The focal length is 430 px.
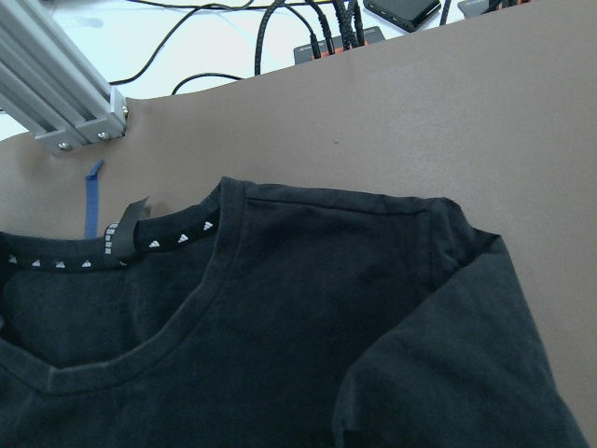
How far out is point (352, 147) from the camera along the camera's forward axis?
29.8 centimetres

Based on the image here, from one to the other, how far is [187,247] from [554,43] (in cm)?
29.0

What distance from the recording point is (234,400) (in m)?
0.244

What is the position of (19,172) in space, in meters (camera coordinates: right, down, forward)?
(-0.225, -0.041, 0.346)

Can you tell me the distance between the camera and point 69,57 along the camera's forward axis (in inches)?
11.09

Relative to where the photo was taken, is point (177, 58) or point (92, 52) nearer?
point (177, 58)

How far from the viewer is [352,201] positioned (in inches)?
10.90

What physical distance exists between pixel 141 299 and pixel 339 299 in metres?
0.127

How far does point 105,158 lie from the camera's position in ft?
1.089

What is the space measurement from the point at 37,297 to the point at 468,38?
1.165ft

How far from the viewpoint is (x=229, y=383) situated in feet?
0.815

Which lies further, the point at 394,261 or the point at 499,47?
the point at 499,47

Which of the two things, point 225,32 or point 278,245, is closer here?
point 278,245

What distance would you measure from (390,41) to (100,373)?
0.305 meters

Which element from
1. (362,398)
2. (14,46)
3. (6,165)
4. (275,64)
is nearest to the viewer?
(362,398)

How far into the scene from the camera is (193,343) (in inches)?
10.20

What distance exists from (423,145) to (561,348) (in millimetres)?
144

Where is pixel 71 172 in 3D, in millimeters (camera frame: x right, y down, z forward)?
(-177, -39, 334)

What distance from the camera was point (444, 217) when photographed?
25.4 cm

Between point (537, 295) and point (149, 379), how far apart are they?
227mm

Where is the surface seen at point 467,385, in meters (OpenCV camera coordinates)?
(0.076, 0.074, 0.196)

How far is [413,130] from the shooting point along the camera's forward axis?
11.57 inches

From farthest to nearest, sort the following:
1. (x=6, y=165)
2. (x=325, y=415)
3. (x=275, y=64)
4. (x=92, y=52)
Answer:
(x=92, y=52) → (x=275, y=64) → (x=6, y=165) → (x=325, y=415)
